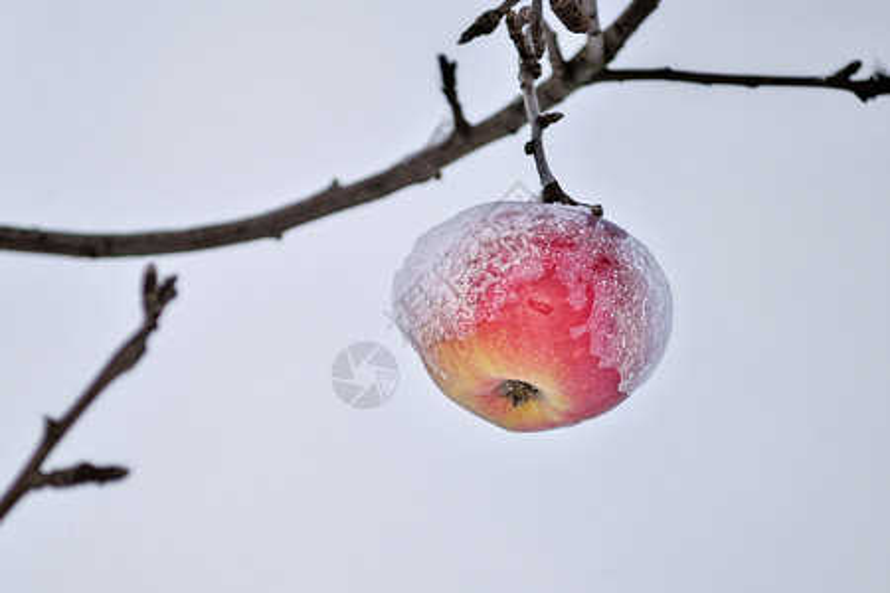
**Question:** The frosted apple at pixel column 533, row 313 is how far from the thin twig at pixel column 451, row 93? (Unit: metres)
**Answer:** ~0.058 m

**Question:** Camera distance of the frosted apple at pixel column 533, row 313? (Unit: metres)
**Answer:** ~0.317 m

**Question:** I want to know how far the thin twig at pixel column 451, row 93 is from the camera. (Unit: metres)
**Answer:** ~0.304 m

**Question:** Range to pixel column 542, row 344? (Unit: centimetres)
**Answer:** ~31.9 cm

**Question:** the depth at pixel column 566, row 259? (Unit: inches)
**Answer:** ~12.4 in

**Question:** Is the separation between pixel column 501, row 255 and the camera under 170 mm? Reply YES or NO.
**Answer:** NO

